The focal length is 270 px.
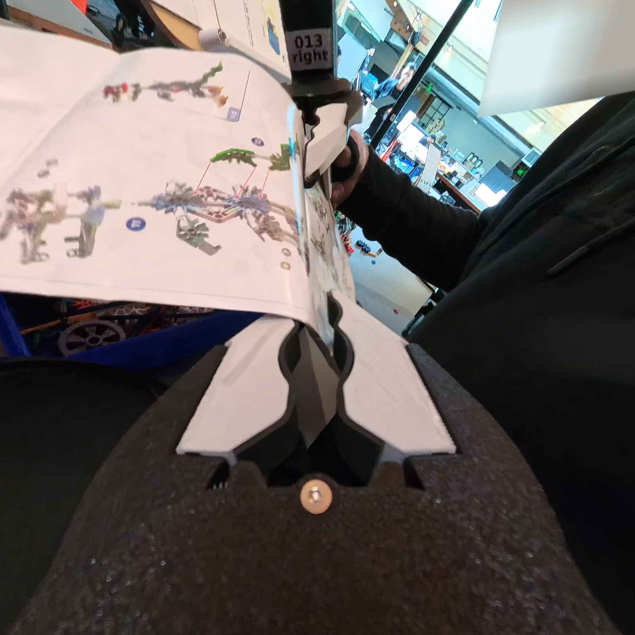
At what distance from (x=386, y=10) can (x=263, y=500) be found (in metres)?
7.269

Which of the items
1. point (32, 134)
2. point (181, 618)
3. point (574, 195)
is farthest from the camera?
point (574, 195)

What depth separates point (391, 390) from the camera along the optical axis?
0.253ft

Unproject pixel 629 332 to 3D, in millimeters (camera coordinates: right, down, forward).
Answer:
(174, 9, 150)

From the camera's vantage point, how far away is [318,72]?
10.42 inches

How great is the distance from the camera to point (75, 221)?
106 mm

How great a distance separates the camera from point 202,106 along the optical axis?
148 millimetres

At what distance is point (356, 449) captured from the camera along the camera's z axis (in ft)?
0.232

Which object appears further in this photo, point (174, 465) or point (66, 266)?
point (66, 266)

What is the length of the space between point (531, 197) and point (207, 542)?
1.126 ft

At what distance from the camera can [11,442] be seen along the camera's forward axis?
10.5cm

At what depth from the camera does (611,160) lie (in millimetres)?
205

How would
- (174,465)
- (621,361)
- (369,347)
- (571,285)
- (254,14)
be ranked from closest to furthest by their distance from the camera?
(174,465), (369,347), (621,361), (571,285), (254,14)

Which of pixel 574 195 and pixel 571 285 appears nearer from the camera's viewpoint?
pixel 571 285

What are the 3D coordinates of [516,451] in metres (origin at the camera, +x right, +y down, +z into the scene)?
(0.046, 0.031, 0.062)

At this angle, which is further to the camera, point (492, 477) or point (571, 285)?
point (571, 285)

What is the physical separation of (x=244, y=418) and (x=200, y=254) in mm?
70

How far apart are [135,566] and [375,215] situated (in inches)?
14.81

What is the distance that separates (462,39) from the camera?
447.2 centimetres

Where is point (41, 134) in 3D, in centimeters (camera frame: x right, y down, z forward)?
(-12.0, -7.9, 12.3)

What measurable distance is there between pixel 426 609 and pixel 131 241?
130mm

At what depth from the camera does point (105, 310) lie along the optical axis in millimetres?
226

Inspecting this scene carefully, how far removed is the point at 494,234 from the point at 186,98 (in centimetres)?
29.4
